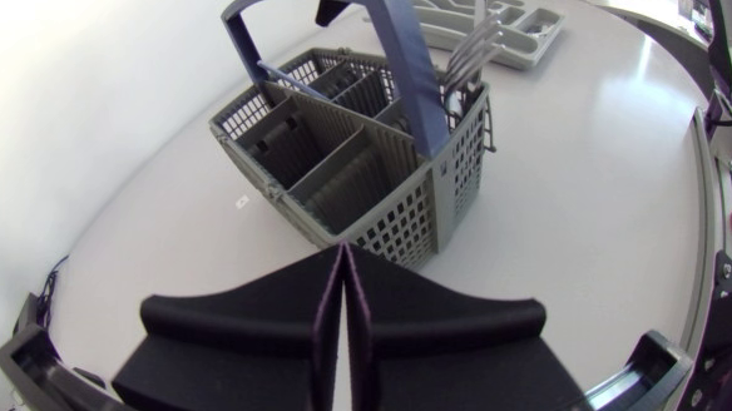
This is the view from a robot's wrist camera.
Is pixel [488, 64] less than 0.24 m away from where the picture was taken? no
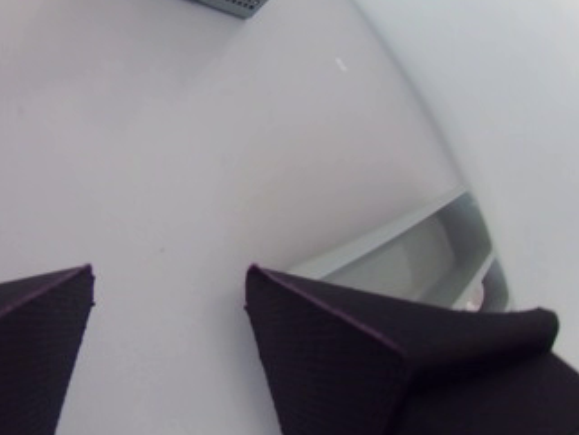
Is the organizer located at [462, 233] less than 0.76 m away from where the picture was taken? yes
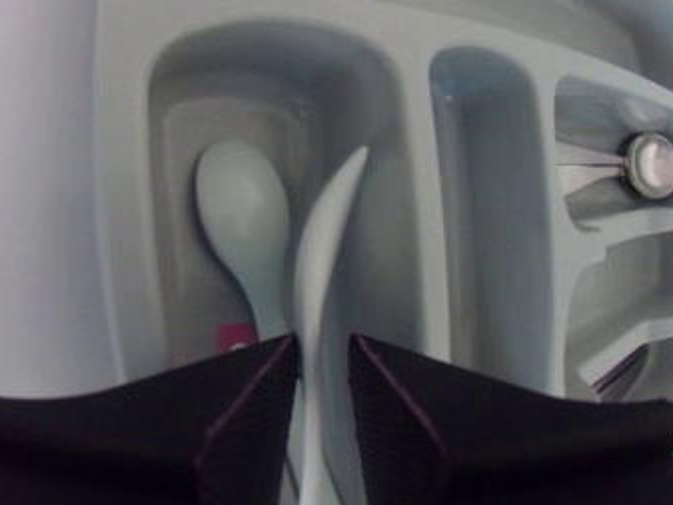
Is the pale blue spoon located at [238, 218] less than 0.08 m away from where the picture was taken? no
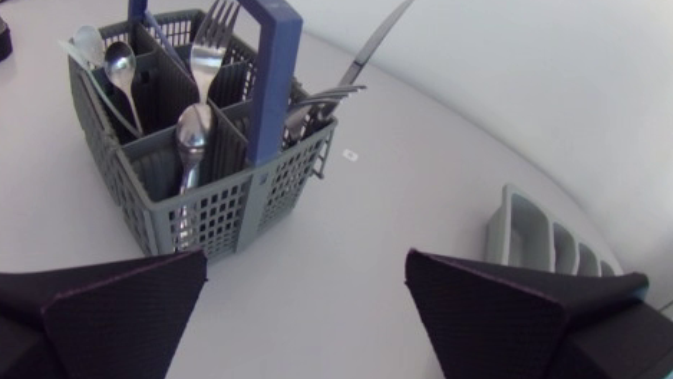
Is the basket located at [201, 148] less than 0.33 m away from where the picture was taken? yes
